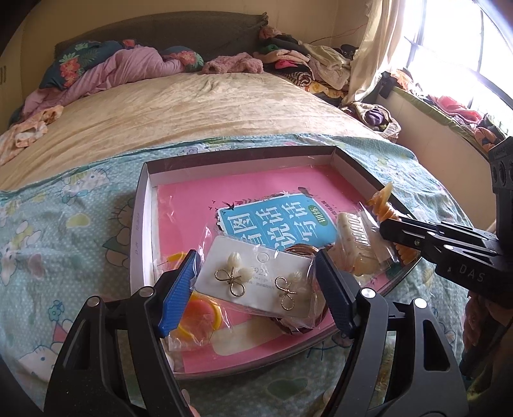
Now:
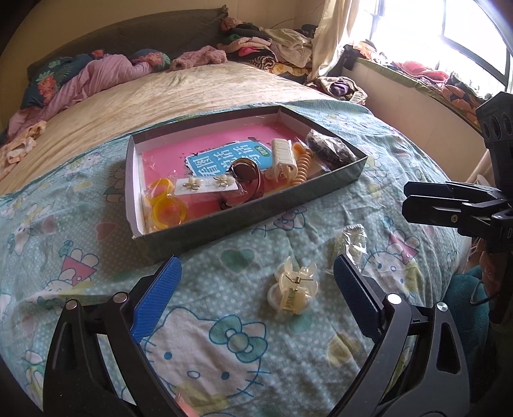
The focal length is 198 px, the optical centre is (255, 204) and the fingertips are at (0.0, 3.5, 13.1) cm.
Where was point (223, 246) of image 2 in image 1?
[273, 376]
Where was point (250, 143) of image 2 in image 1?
[302, 198]
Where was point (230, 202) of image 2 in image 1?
[288, 320]
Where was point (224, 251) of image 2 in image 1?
[274, 382]
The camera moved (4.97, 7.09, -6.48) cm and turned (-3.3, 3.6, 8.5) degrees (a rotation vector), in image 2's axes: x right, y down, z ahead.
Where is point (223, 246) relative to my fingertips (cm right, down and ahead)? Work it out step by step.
In image 1: (273, 376)
Lens distortion: too large to triangulate
Depth by eye ≈ 16.8 cm
Right of the camera = (x - centre x) · depth / focal length = (223 - 255) · 16.8 / 198 = -2.7 cm
Down from the camera = (y - centre y) · depth / focal length = (246 - 204) · 16.8 / 198 = 3.6 cm
From the fingertips = (right, down, depth) - fingertips = (-2.7, 3.6, 16.8) - (0.0, 3.5, 13.1) = (-2.7, 0.1, 3.7) cm
If I closed now, would that point be between the fingertips? no
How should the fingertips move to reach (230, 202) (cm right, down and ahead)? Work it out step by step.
In image 1: (288, 320)
Lens distortion: too large to triangulate
Depth by eye ≈ 19.1 cm
Right of the camera = (x - centre x) · depth / focal length = (230 - 255) · 19.1 / 198 = -2.4 cm
Down from the camera = (y - centre y) · depth / focal length = (202 - 204) · 19.1 / 198 = -0.2 cm
From the fingertips = (right, down, depth) - fingertips = (-2.4, -0.2, 19.1) - (0.0, 3.5, 13.1) = (-2.4, -3.7, 6.0) cm
If I closed now, would that point be between the fingertips? no
